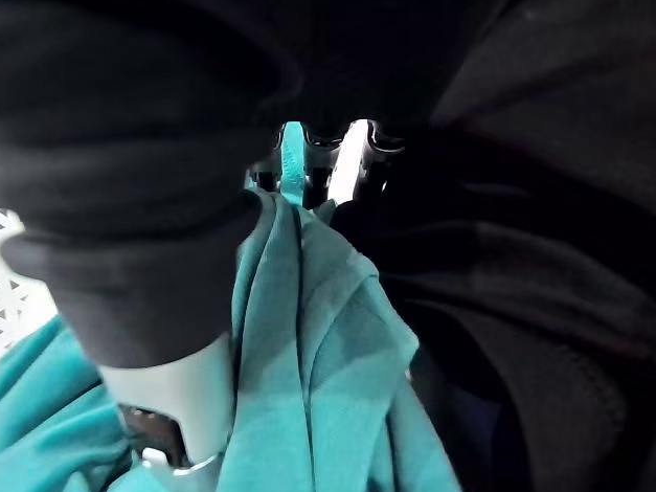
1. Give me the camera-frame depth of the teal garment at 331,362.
7.8 cm
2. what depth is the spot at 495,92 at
8.9 cm
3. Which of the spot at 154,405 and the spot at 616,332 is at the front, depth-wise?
The spot at 154,405
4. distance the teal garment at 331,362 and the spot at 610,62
9.8 cm
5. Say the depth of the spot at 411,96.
7.1 cm
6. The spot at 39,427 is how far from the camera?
8.9 cm
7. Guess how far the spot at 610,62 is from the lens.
7.7 cm
